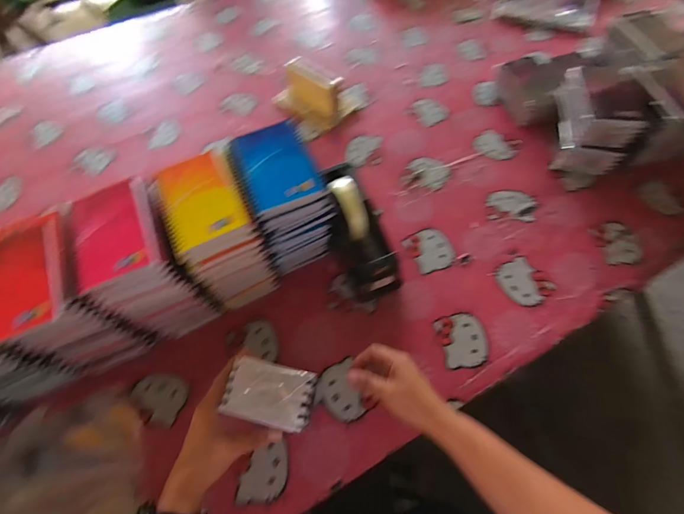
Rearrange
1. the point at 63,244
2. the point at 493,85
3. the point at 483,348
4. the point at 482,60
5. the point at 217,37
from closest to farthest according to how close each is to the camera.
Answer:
the point at 63,244 < the point at 483,348 < the point at 493,85 < the point at 482,60 < the point at 217,37

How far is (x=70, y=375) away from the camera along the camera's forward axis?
0.476 m

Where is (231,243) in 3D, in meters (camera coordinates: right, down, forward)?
(-0.131, -0.016, 0.412)

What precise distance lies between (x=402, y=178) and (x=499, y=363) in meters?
0.354

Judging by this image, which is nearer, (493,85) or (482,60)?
(493,85)

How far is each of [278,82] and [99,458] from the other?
0.783m

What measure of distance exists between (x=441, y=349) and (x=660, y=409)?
1240 millimetres

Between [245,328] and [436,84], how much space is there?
651 millimetres

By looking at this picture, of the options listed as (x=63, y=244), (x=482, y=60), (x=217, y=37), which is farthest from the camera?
(x=217, y=37)

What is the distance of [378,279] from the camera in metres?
0.482

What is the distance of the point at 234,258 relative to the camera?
441mm

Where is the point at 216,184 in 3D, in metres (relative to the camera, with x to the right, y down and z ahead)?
(-0.156, -0.090, 0.430)

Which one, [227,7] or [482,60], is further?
[227,7]

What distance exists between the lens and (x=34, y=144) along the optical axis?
730mm

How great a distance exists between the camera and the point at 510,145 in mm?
676

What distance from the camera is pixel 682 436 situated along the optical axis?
1.140 metres

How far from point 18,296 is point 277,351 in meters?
0.302

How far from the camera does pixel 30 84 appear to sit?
2.816 ft

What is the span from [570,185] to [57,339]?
0.815m

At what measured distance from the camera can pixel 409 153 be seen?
2.224 ft

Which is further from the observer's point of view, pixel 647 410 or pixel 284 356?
pixel 647 410

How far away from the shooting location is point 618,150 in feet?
1.991

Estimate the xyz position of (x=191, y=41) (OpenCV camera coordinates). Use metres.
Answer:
(-0.403, -0.578, 0.929)
